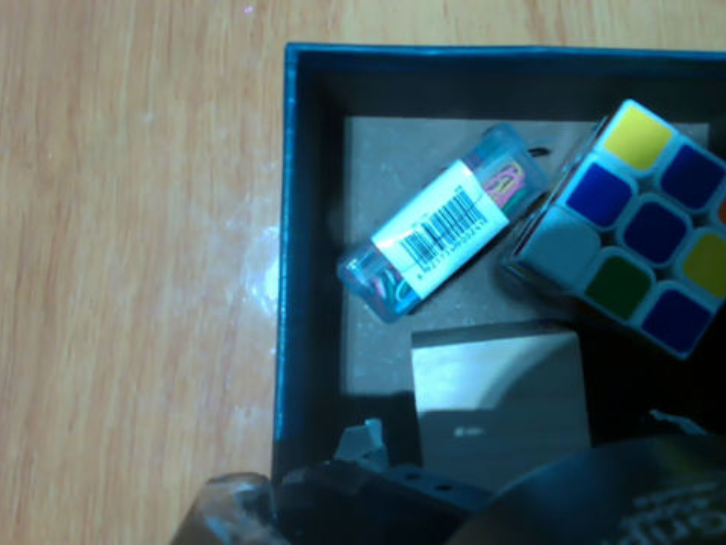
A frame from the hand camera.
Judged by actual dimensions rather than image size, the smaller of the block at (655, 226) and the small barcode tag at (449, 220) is the block.
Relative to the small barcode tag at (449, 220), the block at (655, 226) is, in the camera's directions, 58 millimetres right, 2 millimetres down and 5 millimetres back.
